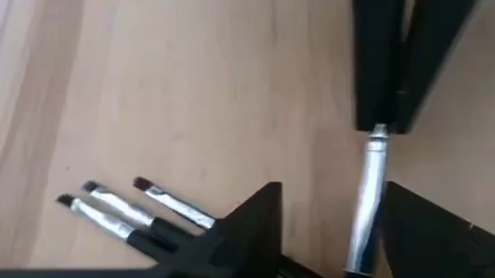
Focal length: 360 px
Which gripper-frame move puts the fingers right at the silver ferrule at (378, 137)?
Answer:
right by 0.012 meters, up by 0.022 meters and back by 0.003 meters
